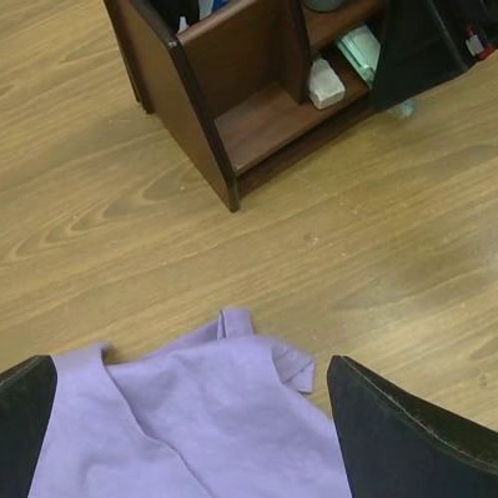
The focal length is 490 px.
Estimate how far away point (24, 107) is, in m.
0.44
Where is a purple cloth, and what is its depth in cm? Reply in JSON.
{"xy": [189, 481], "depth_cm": 31.4}
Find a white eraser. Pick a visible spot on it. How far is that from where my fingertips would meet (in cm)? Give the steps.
Where the fingertips would meet: at (189, 367), depth ≈ 14.9 cm
White eraser: at (327, 90), depth ≈ 33.4 cm
Ahead = object depth − fingertip depth = 33.4 − 14.9 = 18.5 cm
Right of the fingertips ≈ 8.7 cm
Down from the fingertips ≈ -16.6 cm
Total distance = √(ahead² + right² + down²) = √(18.5² + 8.7² + (-16.6)²) = 26.3 cm
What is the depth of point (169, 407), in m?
0.32
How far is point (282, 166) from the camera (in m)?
0.38
